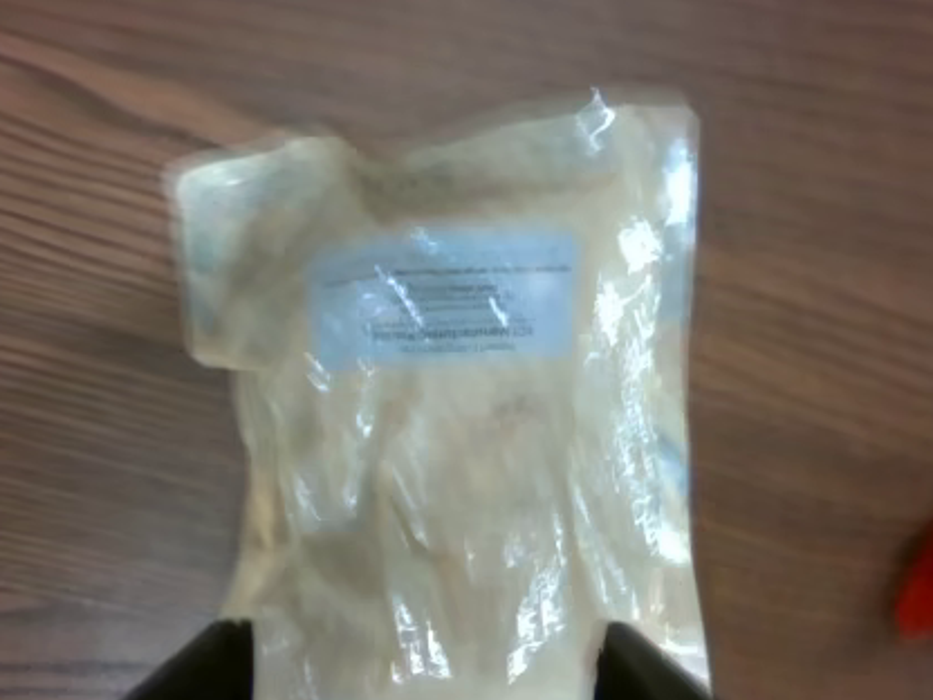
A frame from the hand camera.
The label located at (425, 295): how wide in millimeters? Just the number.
37

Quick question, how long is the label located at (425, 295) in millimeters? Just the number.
78

